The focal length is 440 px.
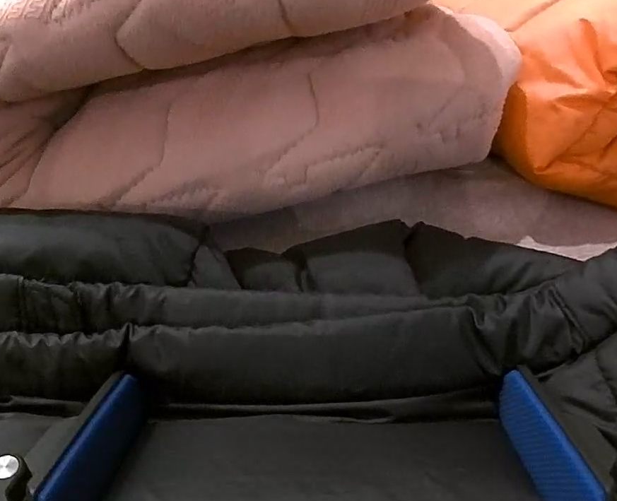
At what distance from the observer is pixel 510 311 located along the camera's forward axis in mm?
103

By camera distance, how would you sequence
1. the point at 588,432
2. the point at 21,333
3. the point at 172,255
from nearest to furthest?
the point at 588,432 < the point at 21,333 < the point at 172,255

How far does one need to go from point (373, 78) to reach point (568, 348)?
97 mm

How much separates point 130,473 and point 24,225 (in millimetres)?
76

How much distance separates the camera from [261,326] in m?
0.099

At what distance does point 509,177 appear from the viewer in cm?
14.8

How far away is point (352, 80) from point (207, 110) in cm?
4.5

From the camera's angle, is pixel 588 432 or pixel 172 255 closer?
pixel 588 432

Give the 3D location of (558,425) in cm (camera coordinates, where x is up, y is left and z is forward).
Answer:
(-3.5, -5.0, 7.3)

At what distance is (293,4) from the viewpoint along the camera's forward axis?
0.347ft

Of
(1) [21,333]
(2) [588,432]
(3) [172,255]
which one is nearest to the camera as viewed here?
(2) [588,432]

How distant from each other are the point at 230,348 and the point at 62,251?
0.174ft

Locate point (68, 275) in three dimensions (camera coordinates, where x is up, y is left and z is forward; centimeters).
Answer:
(-0.6, 6.2, 10.1)

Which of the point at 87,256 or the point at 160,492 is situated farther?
the point at 87,256

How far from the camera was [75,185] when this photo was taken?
4.83 inches

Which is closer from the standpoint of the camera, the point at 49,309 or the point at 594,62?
the point at 49,309

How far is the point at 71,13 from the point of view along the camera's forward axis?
96mm

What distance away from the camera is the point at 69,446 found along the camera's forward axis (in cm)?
6.9

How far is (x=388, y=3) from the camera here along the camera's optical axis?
111mm

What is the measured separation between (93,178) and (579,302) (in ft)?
0.476

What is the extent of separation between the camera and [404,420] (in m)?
0.098

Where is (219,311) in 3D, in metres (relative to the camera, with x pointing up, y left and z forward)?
(-0.014, 0.021, 0.101)

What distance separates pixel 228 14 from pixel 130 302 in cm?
7.9
